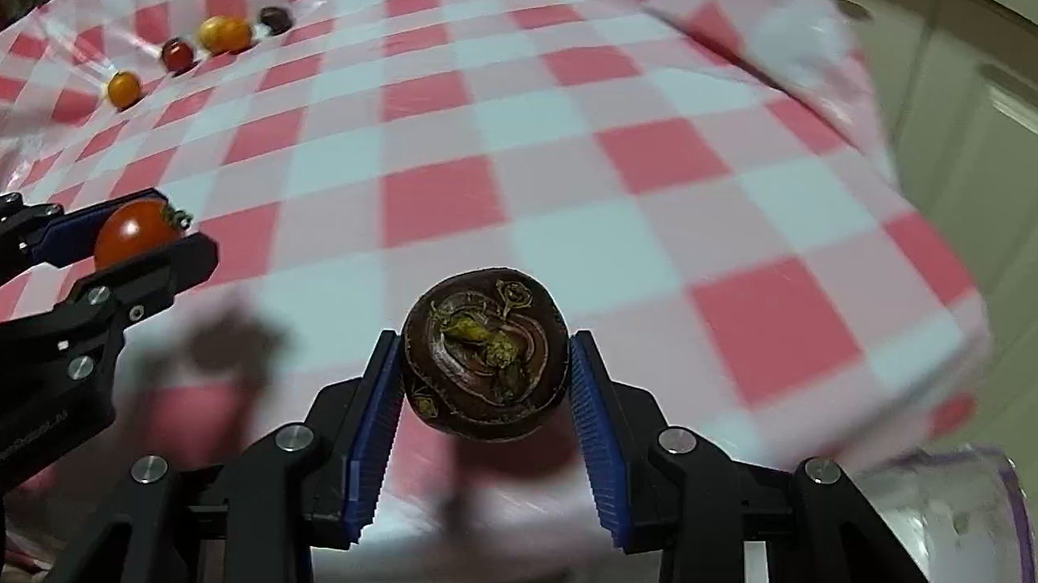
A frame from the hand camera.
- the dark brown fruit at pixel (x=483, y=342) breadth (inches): 1.5
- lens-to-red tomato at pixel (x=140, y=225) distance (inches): 4.7
